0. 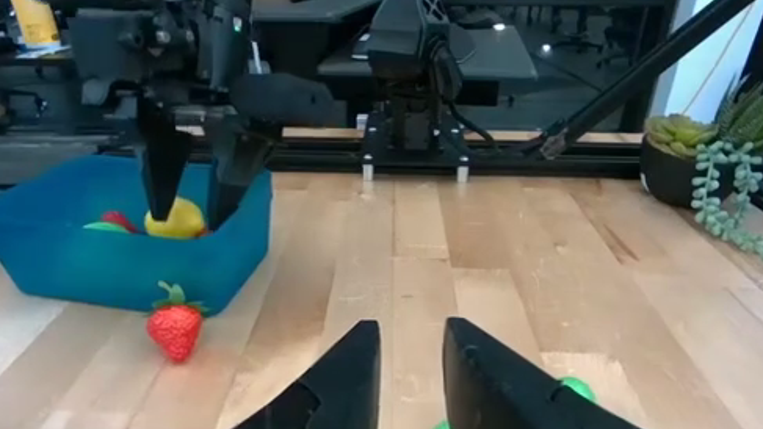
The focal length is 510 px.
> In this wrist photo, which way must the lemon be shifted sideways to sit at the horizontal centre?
right
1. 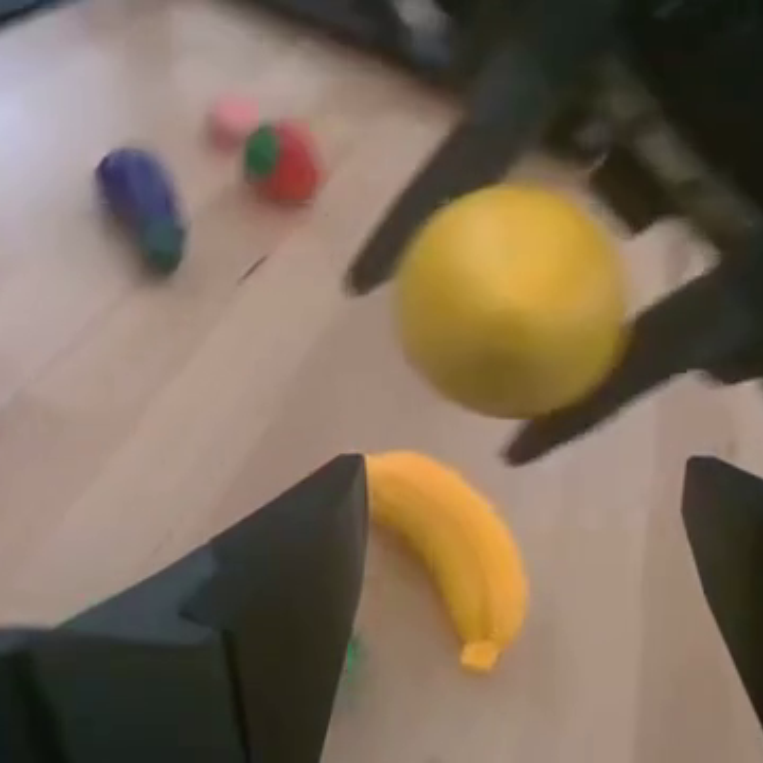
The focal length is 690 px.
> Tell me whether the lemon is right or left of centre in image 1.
right
